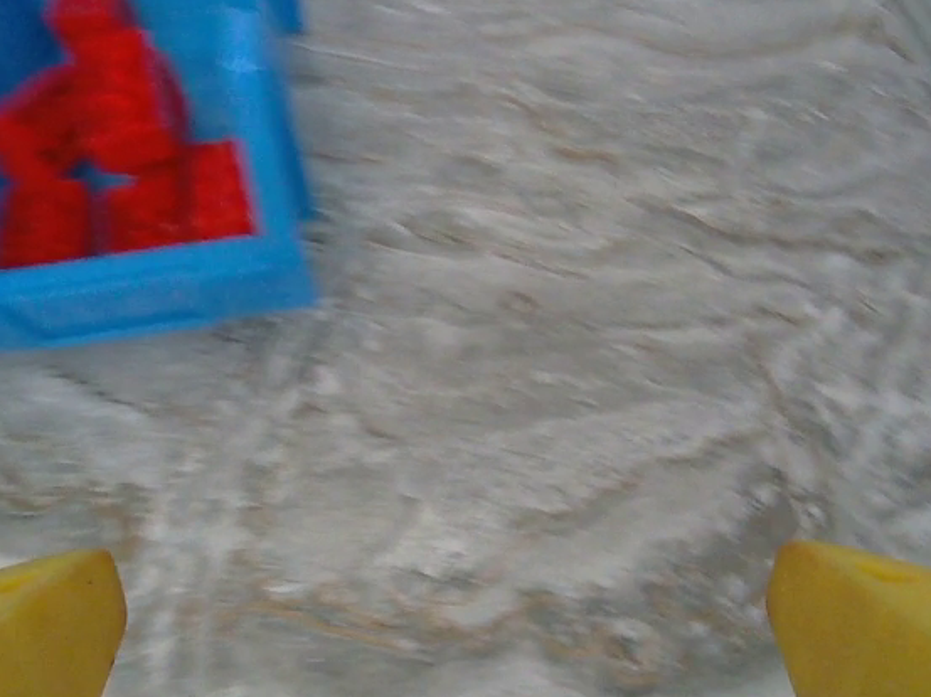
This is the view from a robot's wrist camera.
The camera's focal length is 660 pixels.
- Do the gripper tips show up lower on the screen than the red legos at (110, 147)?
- Yes.
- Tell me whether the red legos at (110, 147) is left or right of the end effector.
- Left for the red legos at (110, 147).
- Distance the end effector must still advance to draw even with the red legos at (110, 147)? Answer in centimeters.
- 21.7 centimeters forward.
